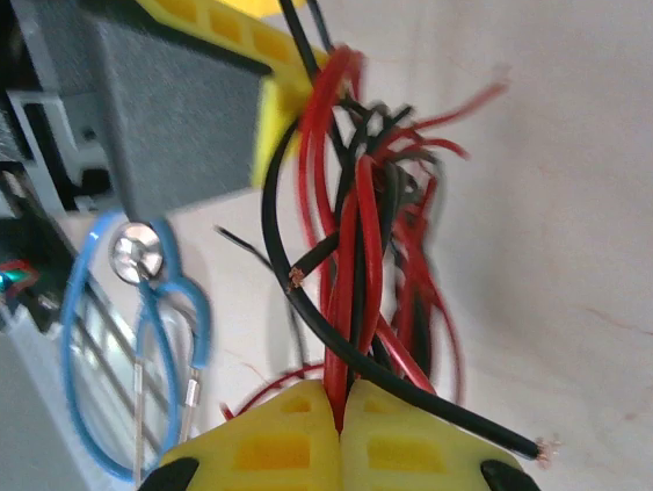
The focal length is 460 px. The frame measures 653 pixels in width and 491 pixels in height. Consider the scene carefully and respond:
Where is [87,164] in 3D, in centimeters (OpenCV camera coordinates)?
(-6.0, -2.1, 11.6)

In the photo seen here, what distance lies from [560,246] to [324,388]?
147 mm

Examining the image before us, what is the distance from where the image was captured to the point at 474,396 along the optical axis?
208 millimetres

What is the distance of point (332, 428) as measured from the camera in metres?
0.073

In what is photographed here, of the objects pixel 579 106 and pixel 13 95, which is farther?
pixel 579 106

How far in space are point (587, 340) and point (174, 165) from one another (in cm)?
17.3

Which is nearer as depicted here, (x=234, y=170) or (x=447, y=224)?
(x=234, y=170)

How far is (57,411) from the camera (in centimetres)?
38.9

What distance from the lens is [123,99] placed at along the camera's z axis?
0.302 ft

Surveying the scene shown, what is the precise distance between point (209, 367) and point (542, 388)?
198 millimetres

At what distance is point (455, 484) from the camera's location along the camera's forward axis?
0.192ft

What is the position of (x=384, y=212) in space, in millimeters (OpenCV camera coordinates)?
(13, -7, 104)

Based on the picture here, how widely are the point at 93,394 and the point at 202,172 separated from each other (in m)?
0.318

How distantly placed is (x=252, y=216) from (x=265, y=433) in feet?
0.711

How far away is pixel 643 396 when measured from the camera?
0.175m

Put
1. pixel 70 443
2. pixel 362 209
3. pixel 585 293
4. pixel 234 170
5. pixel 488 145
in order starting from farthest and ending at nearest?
1. pixel 70 443
2. pixel 488 145
3. pixel 585 293
4. pixel 234 170
5. pixel 362 209

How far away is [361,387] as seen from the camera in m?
0.089

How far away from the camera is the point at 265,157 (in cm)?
11.5

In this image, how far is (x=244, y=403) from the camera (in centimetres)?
27.9

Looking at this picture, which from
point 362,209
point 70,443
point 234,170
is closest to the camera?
point 362,209

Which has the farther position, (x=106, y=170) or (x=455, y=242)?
(x=455, y=242)

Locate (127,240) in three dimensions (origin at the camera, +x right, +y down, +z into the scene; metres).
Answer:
(-0.144, -0.003, 0.330)

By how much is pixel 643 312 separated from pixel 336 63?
0.154m
